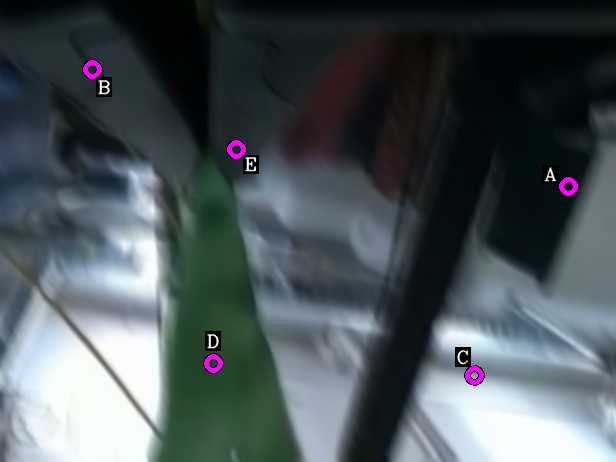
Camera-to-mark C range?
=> 4.92 m
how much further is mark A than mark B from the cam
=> 3.04 m
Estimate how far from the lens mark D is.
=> 0.11 m
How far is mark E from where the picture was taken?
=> 0.09 m
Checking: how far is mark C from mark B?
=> 5.16 m
